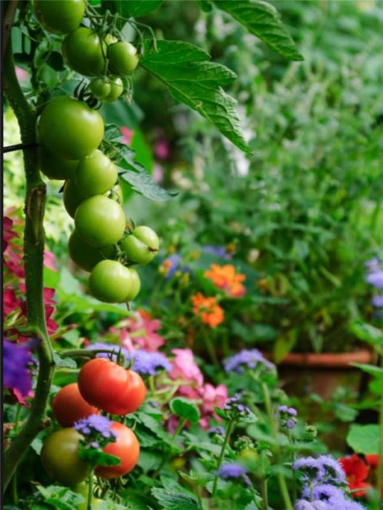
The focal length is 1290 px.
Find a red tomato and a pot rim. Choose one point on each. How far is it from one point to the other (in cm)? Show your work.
Red tomato: at (111, 387), depth ≈ 143.6 cm
Pot rim: at (325, 359), depth ≈ 283.2 cm
Difference across the image ≈ 39.2 cm
Depth difference = 283.2 - 143.6 = 139.6 cm
Distance = √(difference across the image² + depth difference²) = √(39.2² + 139.6²) = 145.0 cm
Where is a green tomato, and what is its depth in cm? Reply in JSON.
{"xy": [70, 128], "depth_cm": 131.5}
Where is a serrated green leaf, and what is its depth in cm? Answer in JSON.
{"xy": [196, 84], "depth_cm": 144.0}
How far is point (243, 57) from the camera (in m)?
3.190
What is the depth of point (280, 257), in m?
2.834
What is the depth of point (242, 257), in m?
3.059
